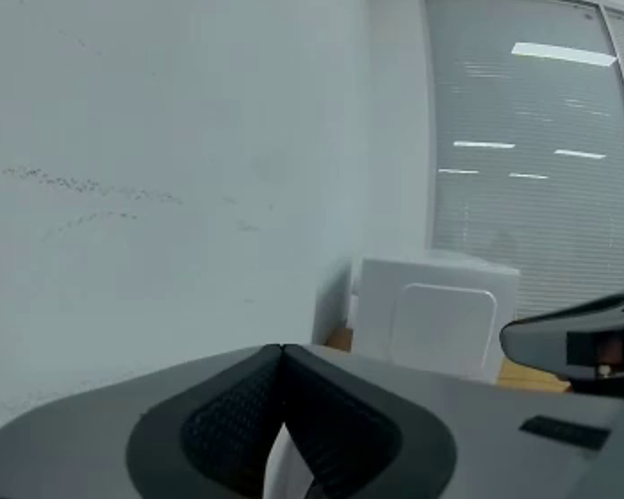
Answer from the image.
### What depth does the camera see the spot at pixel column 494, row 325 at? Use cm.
44.2

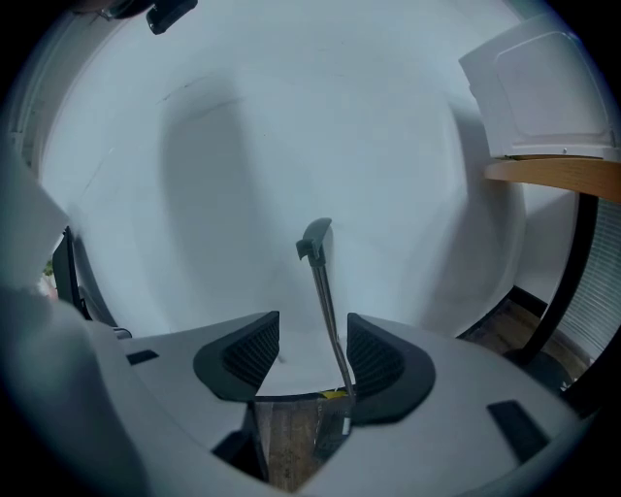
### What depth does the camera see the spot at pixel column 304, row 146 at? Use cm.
22.1

